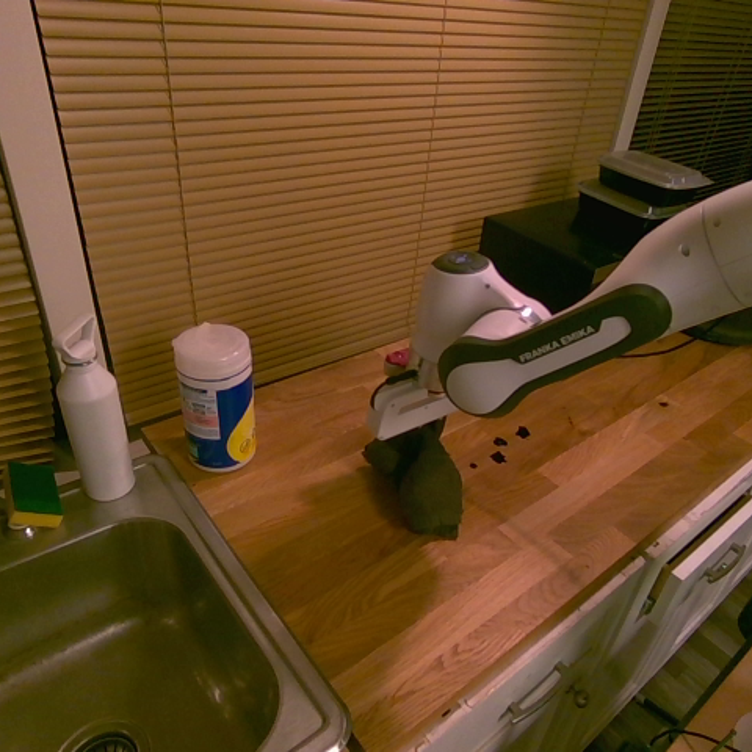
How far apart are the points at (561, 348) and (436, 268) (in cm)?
19.6
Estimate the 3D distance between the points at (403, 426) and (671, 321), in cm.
38.8
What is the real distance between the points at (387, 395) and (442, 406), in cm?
10.3
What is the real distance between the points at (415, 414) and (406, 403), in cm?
3.4
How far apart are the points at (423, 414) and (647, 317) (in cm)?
36.6
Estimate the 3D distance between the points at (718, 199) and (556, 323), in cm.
17.8
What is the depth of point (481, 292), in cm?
73.8
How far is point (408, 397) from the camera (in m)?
0.828
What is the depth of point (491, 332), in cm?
69.2
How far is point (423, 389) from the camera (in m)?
0.838
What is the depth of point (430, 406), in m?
0.869
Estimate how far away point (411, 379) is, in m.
0.834
